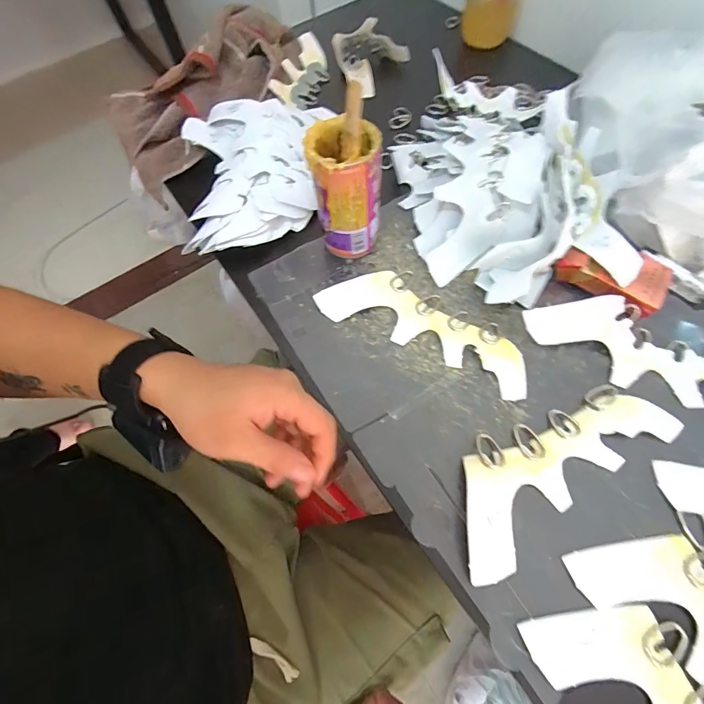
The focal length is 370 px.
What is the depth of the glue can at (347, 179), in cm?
37.1
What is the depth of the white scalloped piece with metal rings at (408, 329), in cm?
37.2
